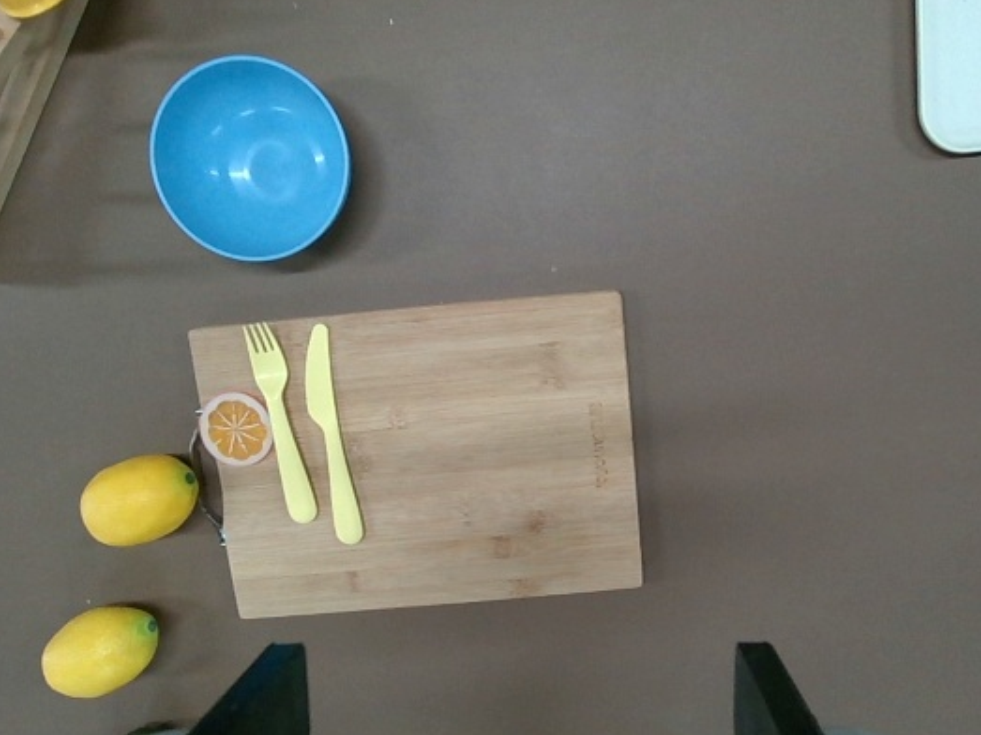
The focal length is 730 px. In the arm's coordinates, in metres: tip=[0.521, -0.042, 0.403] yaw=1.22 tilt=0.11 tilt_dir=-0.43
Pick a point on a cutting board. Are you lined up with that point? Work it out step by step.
Cutting board: at (434, 454)
Spot straight below the gripper: (559, 364)
Gap right in the picture: about -0.099 m
Gap up in the picture: about -0.069 m
Picture right, in the arm's axes = (cos(yaw), sin(yaw)) = (cos(1.22), sin(1.22)) = (0.344, 0.939)
Picture up, in the arm's axes = (-sin(yaw), cos(yaw)) = (-0.939, 0.344)
Move = gap right * picture right + gap up * picture up = -0.099 * (0.344, 0.939) + (-0.069) * (-0.939, 0.344) = (0.031, -0.117) m
Goal = tip + move = (0.521, -0.042) + (0.031, -0.117) = (0.552, -0.159) m
Distance to move = sqrt(0.031^2 + (-0.117)^2) = 0.121 m
Lined up (within 0.02 m)? 0.121 >= 0.02, so no
